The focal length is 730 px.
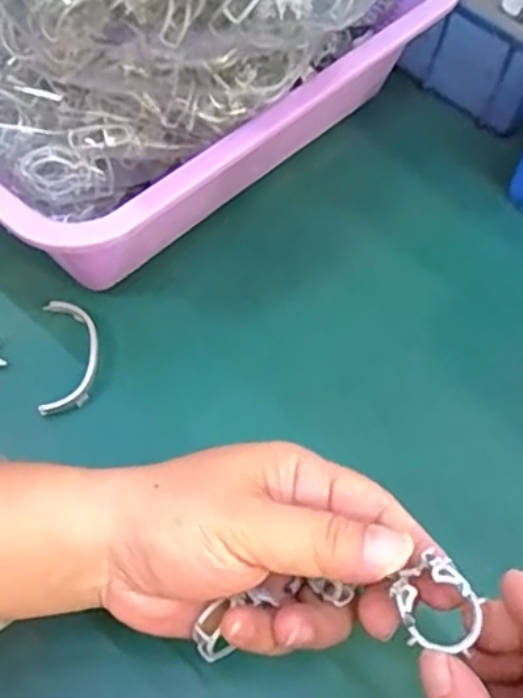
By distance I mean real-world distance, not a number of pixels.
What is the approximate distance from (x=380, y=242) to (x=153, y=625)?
10.19 inches

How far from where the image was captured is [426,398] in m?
0.379

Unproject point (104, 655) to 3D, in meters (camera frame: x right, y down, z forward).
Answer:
(-0.065, 0.127, 0.296)

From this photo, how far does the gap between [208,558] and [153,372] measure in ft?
0.515

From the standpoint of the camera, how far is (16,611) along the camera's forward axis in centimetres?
26.1

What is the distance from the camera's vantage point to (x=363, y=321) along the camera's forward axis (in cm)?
40.1

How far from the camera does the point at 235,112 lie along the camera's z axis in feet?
1.151

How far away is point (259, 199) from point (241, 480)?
232 mm

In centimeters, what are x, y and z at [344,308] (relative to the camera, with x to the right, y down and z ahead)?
(4.5, -2.1, 40.4)

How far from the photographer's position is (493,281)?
419mm

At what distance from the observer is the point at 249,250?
41.6cm

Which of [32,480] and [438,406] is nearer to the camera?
[32,480]

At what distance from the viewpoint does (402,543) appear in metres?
0.232

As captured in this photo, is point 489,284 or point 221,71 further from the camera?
point 489,284

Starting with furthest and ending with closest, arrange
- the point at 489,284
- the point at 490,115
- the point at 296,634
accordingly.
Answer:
the point at 490,115 > the point at 489,284 > the point at 296,634

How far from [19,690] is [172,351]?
17.4 centimetres

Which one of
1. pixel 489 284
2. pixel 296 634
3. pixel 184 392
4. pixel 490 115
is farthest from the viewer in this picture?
pixel 490 115

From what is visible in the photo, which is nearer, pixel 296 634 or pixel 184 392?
pixel 296 634

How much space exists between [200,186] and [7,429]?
0.479 feet

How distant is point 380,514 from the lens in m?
0.255

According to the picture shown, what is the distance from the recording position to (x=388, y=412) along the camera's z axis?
37.4cm

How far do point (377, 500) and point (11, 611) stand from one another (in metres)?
0.139

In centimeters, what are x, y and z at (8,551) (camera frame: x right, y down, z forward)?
(-8.8, 7.1, 24.8)
